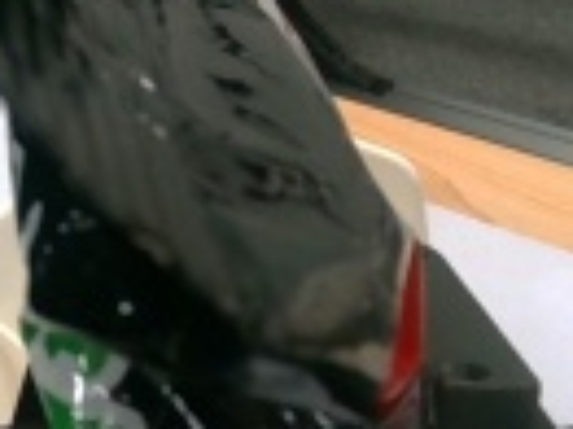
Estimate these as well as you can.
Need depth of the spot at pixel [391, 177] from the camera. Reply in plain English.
The estimated depth of the spot at pixel [391, 177] from the camera is 0.32 m.
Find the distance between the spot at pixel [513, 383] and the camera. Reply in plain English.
The spot at pixel [513, 383] is at a depth of 0.08 m.
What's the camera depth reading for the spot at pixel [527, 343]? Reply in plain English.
The distance from the camera to the spot at pixel [527, 343] is 0.37 m.
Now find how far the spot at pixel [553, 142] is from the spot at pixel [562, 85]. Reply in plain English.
The real-world distance between the spot at pixel [562, 85] and the spot at pixel [553, 142] is approximately 0.13 m.
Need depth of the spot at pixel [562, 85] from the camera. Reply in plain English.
In camera coordinates, the spot at pixel [562, 85] has a depth of 1.46 m.
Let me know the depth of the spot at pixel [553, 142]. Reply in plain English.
The spot at pixel [553, 142] sits 1.37 m from the camera.
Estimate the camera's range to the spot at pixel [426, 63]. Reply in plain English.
The camera sees the spot at pixel [426, 63] at a depth of 1.55 m.
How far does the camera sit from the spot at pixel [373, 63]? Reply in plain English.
Looking through the camera, the spot at pixel [373, 63] is about 1.58 m away.
